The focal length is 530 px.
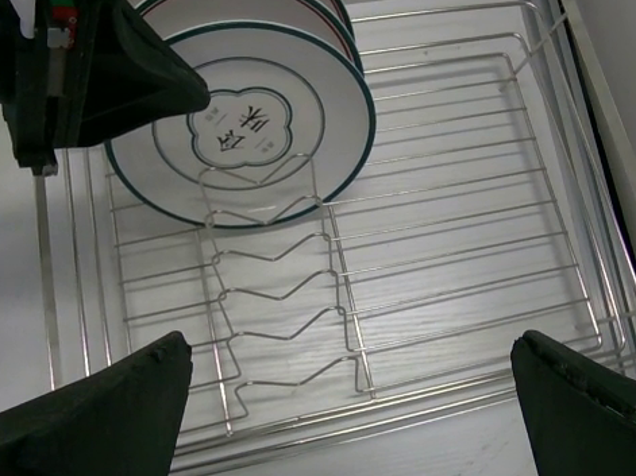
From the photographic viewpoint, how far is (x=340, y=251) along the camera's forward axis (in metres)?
0.43

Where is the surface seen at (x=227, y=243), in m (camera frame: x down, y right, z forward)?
(0.005, -0.073, 0.441)

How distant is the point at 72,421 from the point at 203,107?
0.782 ft

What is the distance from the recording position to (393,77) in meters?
0.49

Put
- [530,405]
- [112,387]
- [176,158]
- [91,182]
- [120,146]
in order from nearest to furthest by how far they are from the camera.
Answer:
[112,387], [530,405], [120,146], [176,158], [91,182]

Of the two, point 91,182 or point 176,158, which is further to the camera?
point 91,182

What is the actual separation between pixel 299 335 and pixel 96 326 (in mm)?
156

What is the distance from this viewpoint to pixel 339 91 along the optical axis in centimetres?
35.3

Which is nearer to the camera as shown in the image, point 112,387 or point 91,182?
point 112,387

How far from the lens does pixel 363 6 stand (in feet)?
1.68

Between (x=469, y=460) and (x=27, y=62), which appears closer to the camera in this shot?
(x=27, y=62)

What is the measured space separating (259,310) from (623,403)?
357 mm

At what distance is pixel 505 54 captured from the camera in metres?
0.49

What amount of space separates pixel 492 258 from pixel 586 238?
92mm

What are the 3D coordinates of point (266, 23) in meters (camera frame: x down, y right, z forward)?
(-0.119, -0.028, 0.302)

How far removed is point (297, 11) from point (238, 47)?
4.7cm

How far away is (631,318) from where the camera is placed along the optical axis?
0.44m

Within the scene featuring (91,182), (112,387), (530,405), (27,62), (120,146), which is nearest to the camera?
(112,387)

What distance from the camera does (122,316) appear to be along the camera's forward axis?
422 mm

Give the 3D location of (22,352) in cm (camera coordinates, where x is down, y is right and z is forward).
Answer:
(8.7, -22.4, 41.3)

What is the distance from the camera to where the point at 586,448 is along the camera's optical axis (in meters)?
0.10

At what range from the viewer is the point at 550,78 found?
0.50m

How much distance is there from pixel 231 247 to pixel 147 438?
0.33m
